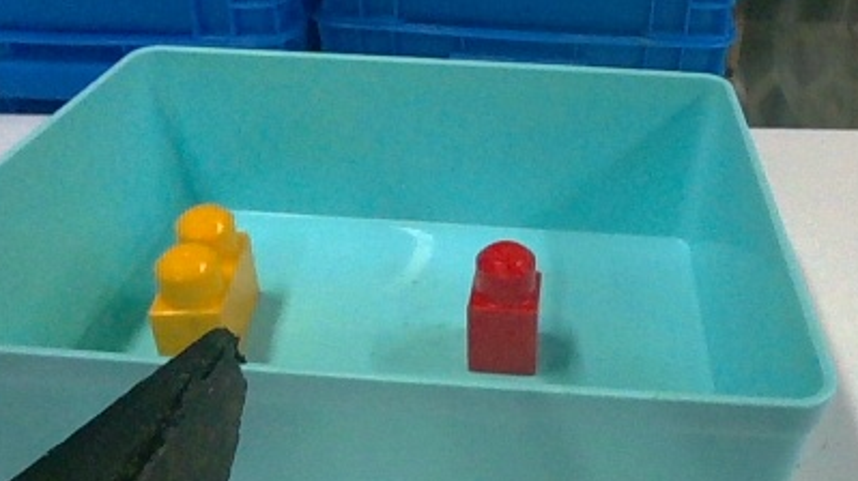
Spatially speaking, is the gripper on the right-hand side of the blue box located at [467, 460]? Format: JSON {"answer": true}
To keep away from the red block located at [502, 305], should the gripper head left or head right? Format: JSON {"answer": "right"}
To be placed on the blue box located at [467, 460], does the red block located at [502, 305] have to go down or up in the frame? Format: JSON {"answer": "down"}
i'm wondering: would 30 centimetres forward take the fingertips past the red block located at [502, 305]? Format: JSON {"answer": true}
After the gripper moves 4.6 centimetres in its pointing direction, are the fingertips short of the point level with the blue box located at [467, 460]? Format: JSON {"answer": true}
